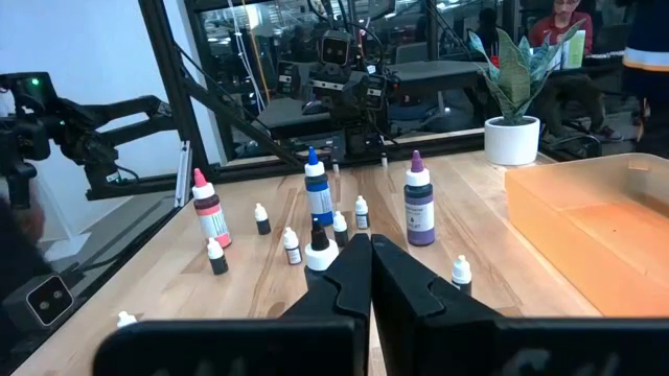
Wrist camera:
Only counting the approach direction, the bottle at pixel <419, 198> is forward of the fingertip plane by twenty-eight centimetres.
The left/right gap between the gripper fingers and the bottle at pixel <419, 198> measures nine centimetres right.
